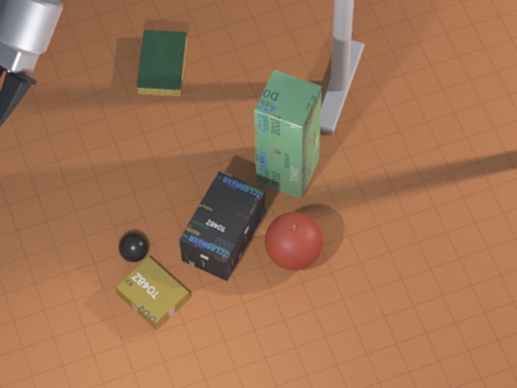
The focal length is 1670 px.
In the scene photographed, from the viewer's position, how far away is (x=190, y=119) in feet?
8.134

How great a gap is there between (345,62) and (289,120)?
22.0cm

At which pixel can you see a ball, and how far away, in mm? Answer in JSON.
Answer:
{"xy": [133, 247], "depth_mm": 2339}

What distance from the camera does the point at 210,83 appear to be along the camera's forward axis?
8.225ft

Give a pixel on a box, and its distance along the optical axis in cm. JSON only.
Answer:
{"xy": [152, 293], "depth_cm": 232.1}

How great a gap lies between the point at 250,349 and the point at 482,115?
506mm

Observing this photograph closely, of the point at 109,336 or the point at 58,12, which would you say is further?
the point at 109,336

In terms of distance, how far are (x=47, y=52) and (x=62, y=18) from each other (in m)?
0.066

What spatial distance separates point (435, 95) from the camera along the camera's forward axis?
2.492 metres

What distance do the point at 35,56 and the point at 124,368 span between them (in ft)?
1.567

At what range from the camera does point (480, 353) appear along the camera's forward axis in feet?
7.552

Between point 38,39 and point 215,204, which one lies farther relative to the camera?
point 215,204

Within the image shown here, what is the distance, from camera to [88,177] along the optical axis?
2437mm

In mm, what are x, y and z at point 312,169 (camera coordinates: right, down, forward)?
(78, -36, 2418)

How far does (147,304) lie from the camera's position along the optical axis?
7.590 feet

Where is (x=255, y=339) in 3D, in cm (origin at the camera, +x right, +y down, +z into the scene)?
(-0.4, 20.1, 231.6)

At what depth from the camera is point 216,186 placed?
2.347 meters

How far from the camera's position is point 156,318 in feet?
7.558

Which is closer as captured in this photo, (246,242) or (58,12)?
(58,12)
